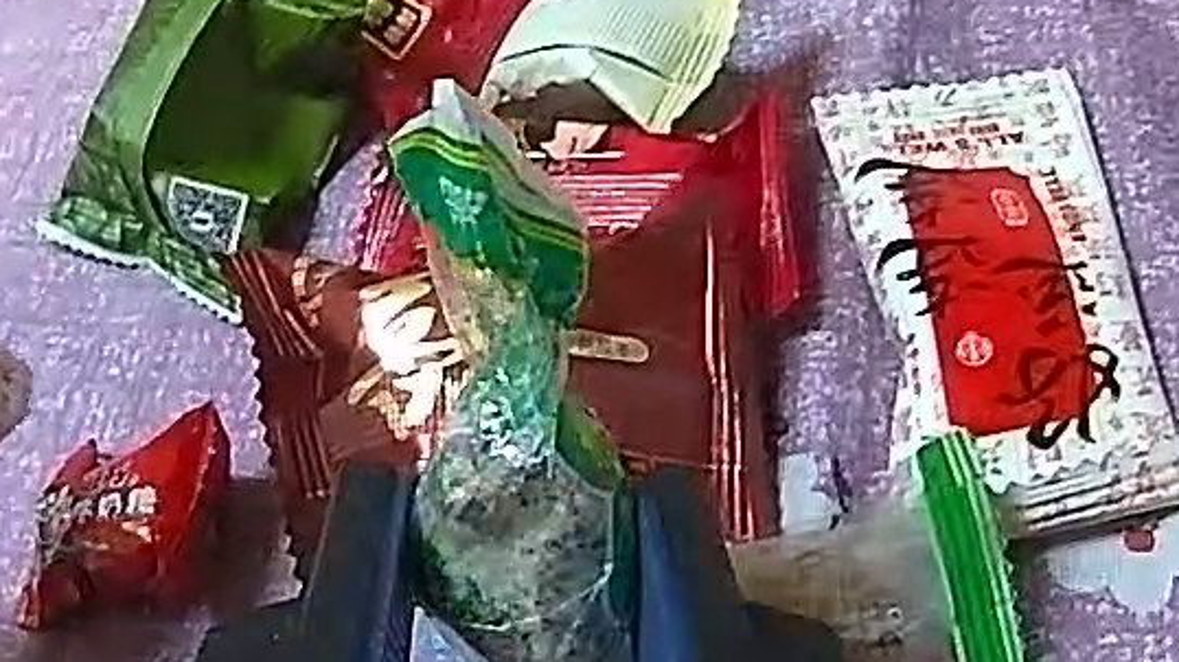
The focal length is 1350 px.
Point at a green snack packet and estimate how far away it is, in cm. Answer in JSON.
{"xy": [213, 126], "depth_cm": 21.5}
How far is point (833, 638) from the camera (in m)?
0.094
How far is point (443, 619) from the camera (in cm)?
11.6
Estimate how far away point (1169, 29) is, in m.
0.190
